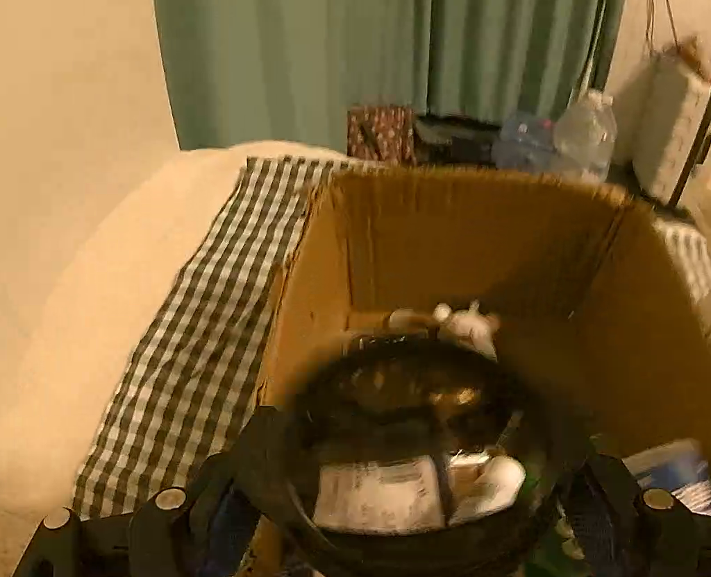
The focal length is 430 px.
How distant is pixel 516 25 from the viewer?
4.797 ft

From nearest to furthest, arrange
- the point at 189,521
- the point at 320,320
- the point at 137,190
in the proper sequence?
the point at 189,521 → the point at 320,320 → the point at 137,190

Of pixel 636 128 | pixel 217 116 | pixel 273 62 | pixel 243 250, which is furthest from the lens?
pixel 636 128

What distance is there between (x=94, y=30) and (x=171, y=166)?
8.31 inches

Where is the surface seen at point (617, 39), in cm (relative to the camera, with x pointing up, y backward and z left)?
(106.3, -129.8, -104.2)

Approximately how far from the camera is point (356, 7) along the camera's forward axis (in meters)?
1.065

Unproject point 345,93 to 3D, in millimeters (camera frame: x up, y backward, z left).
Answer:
(597, -1213, 45)

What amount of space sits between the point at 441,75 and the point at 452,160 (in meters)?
0.543

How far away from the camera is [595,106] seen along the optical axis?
1.171 metres

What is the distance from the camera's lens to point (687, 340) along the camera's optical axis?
0.591 ft

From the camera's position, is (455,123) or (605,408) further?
(455,123)

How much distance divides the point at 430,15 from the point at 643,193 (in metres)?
1.165

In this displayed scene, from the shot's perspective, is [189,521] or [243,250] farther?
[243,250]

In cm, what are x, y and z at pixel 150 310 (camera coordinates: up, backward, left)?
(-1.8, -35.7, 18.8)

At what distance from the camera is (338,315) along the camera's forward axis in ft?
0.986

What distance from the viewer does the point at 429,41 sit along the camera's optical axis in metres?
1.600

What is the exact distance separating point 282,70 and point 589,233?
728 millimetres

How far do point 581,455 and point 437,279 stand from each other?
0.238m

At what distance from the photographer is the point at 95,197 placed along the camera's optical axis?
0.397 m

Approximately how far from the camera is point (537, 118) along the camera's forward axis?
1.483m

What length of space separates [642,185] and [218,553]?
6.142ft

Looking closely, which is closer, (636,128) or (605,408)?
(605,408)

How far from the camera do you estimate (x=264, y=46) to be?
0.697m
